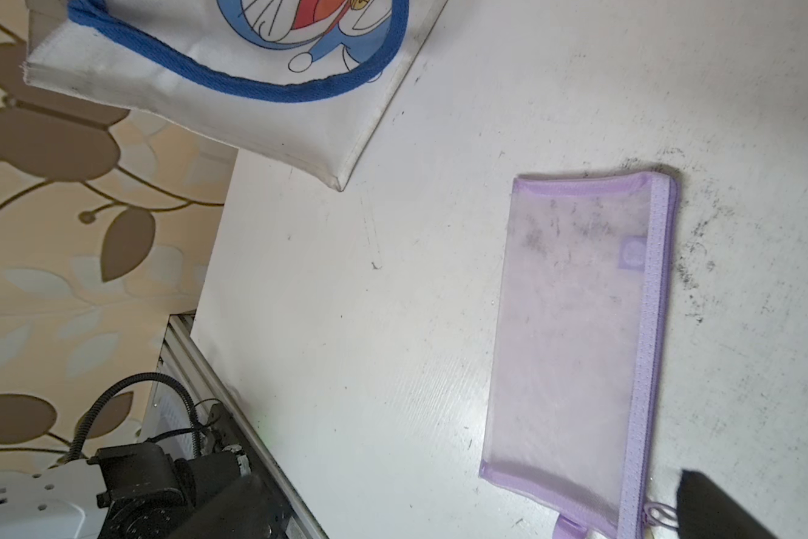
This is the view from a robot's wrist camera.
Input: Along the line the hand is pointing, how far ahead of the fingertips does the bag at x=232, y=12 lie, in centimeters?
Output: About 25.2 centimeters, forward only.
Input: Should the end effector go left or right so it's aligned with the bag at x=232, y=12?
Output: left
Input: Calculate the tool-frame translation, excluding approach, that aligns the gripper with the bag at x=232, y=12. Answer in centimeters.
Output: You'd move 15.8 centimeters to the left and 10.9 centimeters up.
